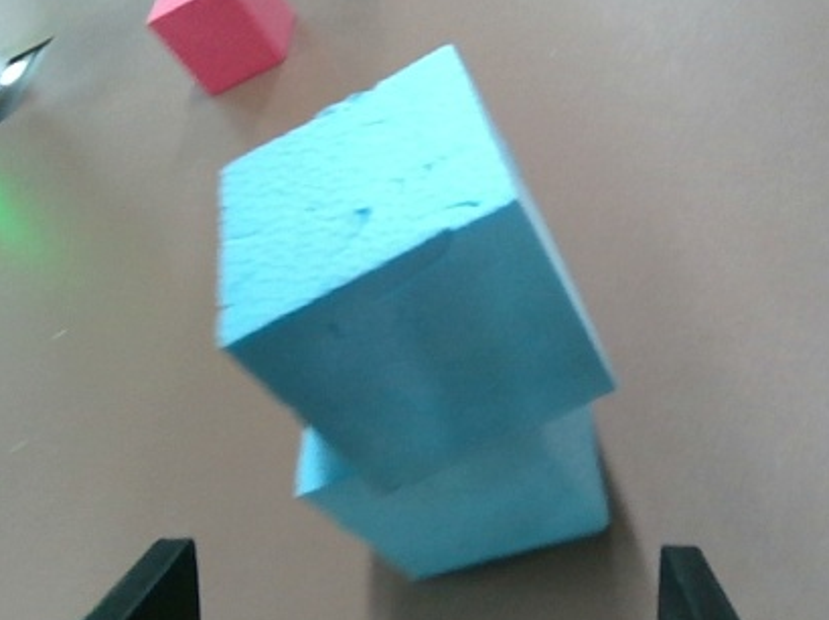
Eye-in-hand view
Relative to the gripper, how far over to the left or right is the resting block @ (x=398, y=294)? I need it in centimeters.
0.5 cm to the left.
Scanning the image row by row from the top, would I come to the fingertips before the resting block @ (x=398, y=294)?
No.
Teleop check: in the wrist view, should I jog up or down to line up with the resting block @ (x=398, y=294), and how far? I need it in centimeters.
A correction of 5.9 cm up.
